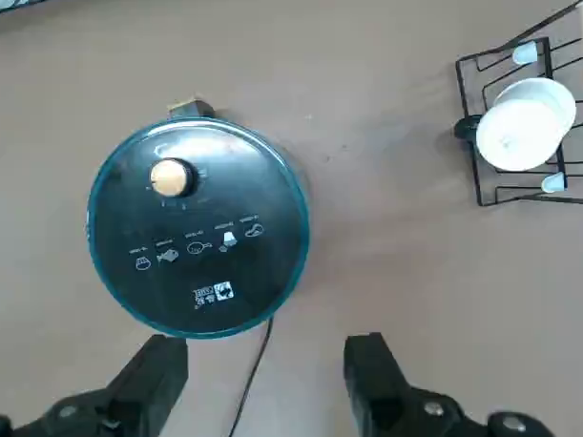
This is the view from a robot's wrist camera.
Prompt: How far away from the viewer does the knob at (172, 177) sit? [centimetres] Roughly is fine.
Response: roughly 32 centimetres

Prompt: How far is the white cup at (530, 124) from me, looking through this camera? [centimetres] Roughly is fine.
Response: roughly 42 centimetres

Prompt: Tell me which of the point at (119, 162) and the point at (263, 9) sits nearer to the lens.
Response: the point at (119, 162)

